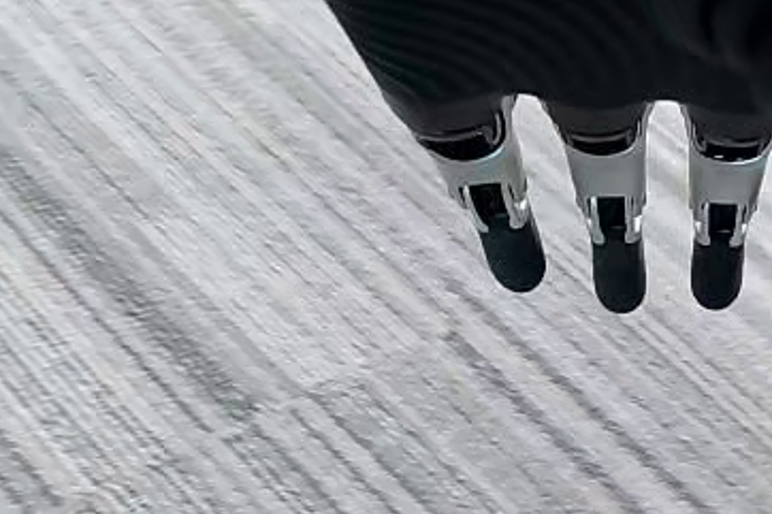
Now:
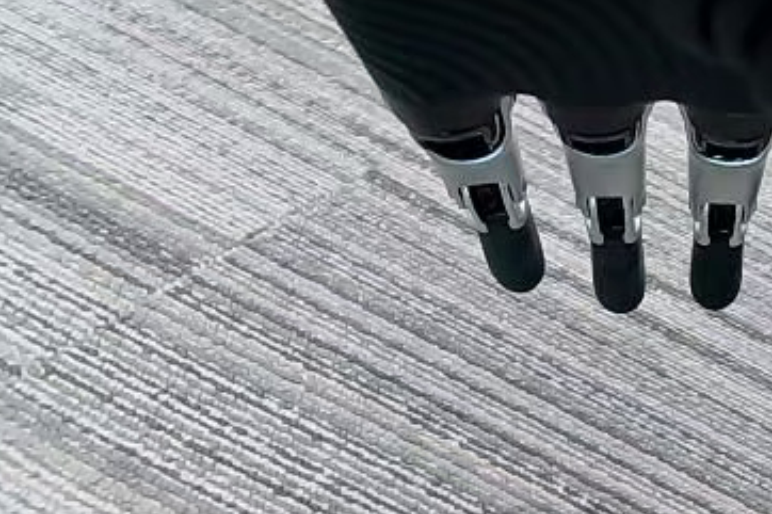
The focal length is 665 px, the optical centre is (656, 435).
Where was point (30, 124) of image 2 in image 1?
[158, 235]
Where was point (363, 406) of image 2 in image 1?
out of view
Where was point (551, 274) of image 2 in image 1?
[584, 472]
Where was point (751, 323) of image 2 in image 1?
out of view
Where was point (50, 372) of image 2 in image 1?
[89, 507]
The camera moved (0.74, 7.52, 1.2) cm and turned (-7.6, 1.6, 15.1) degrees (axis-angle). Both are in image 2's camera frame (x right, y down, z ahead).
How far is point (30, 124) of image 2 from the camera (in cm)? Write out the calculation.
Same point in image 1: (158, 235)
Lens distortion: small
Corrected for the turn = (158, 235) rotated by (7.6, -1.6, -15.1) degrees = (60, 281)
Parallax in y = 281 - 124 = 157 px
Pixels from centre = 281 - 435 = -154 px
Depth = (focal length * move down - pixels from centre * move ahead) / parallax = (665 * 7.52 - (-154) * 1.2) / 157 = (5000.8 - (-184.8)) / 157 = 5185.6 / 157 = 33.0 cm
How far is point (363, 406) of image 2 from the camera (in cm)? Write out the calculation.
Same point in image 1: out of view, so can't triangulate
Depth ≈ 28.3 cm
